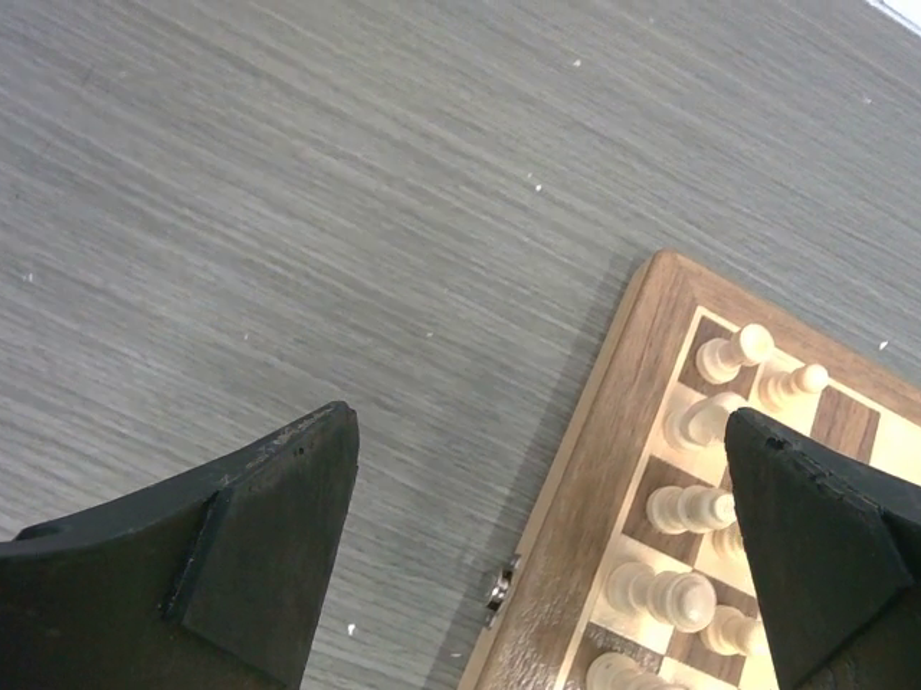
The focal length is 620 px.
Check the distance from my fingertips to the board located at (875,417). roughly 17.3 cm
